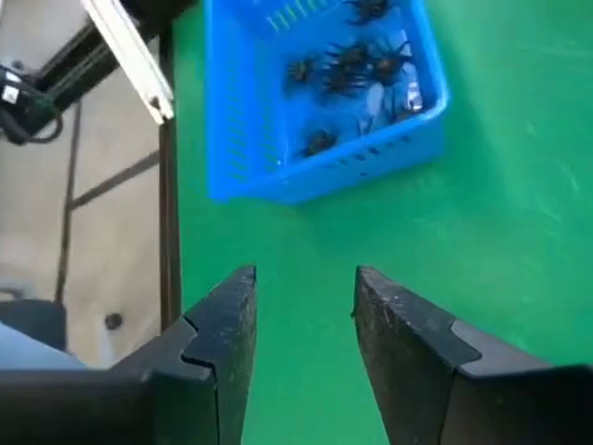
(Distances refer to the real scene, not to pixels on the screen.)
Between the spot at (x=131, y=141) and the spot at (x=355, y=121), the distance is 182.8 centimeters.
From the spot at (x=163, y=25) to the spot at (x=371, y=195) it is 28.3 centimeters.
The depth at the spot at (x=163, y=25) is 36.9 centimeters.
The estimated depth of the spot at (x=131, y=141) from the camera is 183.6 centimeters.
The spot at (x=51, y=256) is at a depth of 195.8 centimeters.
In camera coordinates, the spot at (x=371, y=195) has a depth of 21.3 centimeters.
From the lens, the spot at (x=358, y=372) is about 19.1 centimeters away.
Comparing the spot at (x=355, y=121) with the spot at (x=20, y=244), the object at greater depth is the spot at (x=20, y=244).
